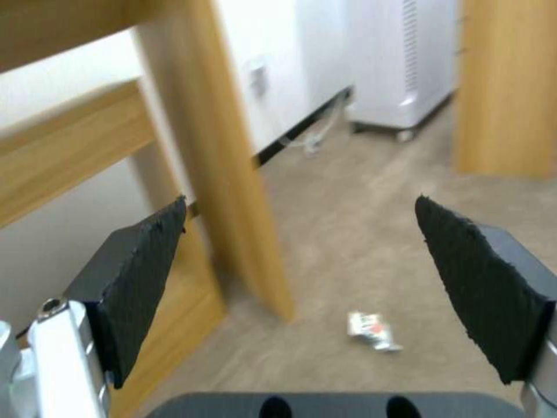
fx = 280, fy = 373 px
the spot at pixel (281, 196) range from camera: 45.0 inches
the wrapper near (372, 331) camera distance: 23.7 inches
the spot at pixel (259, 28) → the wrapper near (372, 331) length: 43.4 inches
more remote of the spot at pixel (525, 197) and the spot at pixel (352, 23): the spot at pixel (352, 23)
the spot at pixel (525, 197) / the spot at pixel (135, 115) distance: 39.3 inches
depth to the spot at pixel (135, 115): 21.6 inches
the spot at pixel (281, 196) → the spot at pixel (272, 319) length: 19.2 inches
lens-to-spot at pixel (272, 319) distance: 28.5 inches
